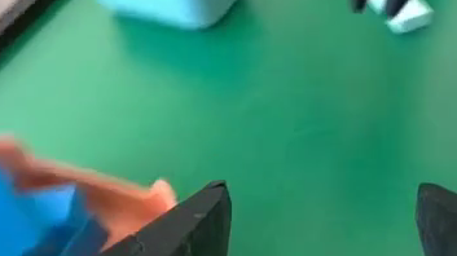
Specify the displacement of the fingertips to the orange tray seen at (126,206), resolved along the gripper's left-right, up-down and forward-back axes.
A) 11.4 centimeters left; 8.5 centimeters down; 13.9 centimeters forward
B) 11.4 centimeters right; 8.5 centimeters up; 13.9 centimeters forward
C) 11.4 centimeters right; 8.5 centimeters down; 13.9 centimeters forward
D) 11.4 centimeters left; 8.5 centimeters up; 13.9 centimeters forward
A)

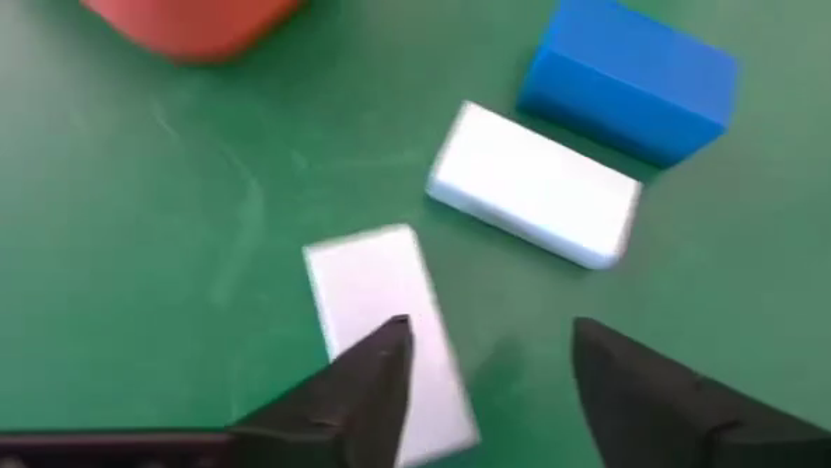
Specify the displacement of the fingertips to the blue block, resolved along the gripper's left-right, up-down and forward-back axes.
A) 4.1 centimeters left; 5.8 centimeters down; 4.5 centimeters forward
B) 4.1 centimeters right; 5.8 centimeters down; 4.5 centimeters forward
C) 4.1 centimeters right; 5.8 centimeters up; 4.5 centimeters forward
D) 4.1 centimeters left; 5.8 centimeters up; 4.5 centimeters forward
C)

